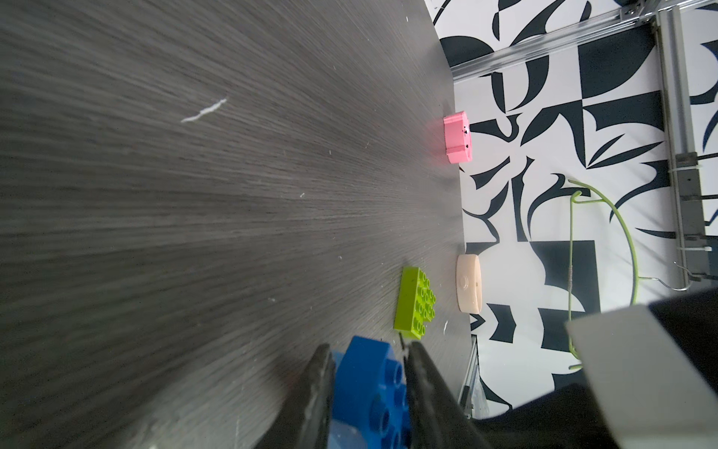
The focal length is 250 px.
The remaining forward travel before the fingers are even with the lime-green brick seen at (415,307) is 126 mm.
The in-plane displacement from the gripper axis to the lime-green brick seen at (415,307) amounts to 51 mm right and 105 mm down.
